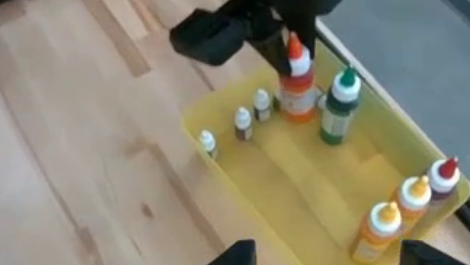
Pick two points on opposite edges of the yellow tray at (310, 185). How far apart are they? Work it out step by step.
Real span: about 19.4 cm
Opposite edges: (256, 216), (391, 108)
Apparent span = sqrt((391 - 256)^2 + (216 - 108)^2) = 173 px
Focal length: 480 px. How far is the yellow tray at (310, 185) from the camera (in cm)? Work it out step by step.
Distance = focal length * real span / apparent span = 480 * 19.4 / 173 = 53.8 cm
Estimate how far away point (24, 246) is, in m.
0.482
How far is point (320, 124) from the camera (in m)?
0.546
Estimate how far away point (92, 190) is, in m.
0.513
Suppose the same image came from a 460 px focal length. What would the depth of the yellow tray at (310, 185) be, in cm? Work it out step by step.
Distance = focal length * real span / apparent span = 460 * 19.4 / 173 = 51.6 cm
